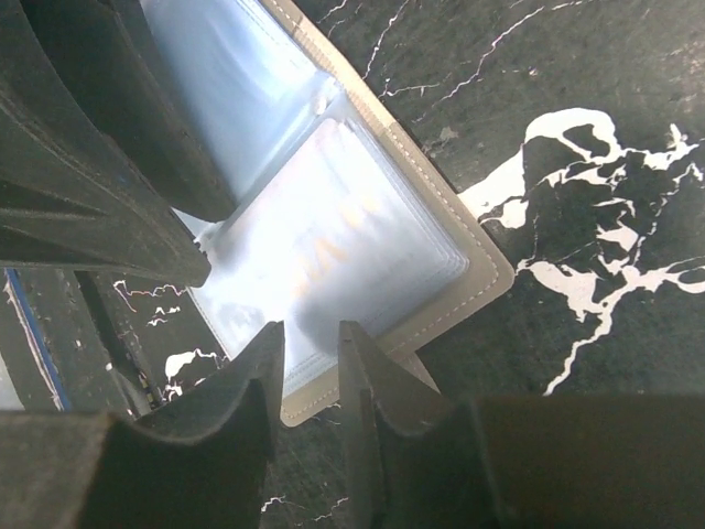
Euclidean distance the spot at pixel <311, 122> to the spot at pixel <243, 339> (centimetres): 8
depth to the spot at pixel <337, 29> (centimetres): 15
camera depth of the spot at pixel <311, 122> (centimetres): 15
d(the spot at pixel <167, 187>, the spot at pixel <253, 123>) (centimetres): 4
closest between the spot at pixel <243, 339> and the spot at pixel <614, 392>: spot at pixel <614, 392>
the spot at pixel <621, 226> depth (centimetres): 12
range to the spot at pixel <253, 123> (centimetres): 16
